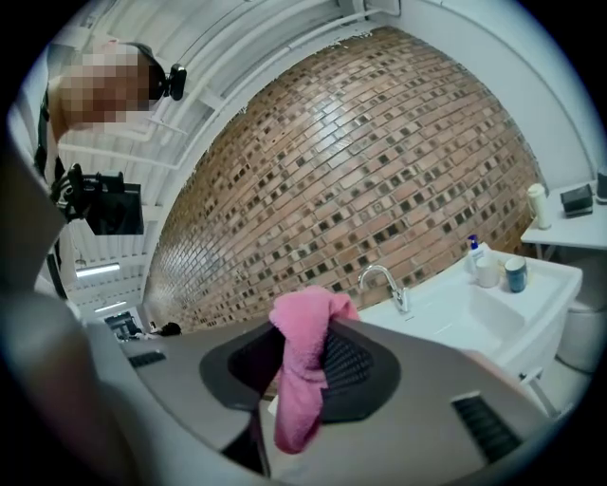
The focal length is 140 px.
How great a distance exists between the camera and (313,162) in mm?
699

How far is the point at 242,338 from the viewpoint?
0.209 feet

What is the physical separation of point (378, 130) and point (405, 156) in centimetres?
18.7

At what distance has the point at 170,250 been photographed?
143.7 centimetres

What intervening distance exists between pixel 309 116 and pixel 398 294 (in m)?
1.048

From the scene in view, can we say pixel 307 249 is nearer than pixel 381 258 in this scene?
No

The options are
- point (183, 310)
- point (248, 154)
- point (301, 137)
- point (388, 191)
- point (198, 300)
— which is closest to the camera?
point (388, 191)

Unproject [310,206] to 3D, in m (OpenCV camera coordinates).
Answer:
(0.039, -0.178, 0.724)

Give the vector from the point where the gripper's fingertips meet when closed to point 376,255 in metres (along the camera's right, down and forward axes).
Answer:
(0.350, 0.017, 0.519)

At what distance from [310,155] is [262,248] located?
0.605 meters

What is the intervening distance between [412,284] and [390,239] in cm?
24.4

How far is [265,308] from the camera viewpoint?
895mm

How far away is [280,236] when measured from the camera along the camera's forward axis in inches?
31.61

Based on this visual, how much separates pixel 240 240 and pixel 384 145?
100.6 centimetres

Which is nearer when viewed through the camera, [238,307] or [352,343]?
[352,343]

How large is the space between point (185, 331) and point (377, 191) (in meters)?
2.820

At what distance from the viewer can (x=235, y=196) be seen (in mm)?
915

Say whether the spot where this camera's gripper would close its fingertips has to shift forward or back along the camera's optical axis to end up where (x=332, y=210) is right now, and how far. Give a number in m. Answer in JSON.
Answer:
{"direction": "forward", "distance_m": 0.578}

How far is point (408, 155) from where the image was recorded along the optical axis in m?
0.524

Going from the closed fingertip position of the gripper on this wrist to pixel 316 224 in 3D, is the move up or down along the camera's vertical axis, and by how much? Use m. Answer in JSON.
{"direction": "up", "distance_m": 0.136}

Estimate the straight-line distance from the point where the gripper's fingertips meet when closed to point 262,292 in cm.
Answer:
87.4

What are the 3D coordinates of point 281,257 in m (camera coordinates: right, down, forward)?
(-0.126, 0.097, 0.812)

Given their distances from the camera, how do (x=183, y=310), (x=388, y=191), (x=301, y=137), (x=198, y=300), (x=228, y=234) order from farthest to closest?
(x=183, y=310), (x=198, y=300), (x=228, y=234), (x=301, y=137), (x=388, y=191)

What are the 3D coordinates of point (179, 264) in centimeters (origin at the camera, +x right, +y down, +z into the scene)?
(-143.2, 27.3, 134.5)

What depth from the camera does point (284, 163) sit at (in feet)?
2.501

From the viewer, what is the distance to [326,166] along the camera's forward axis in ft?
2.215

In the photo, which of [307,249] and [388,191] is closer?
[388,191]
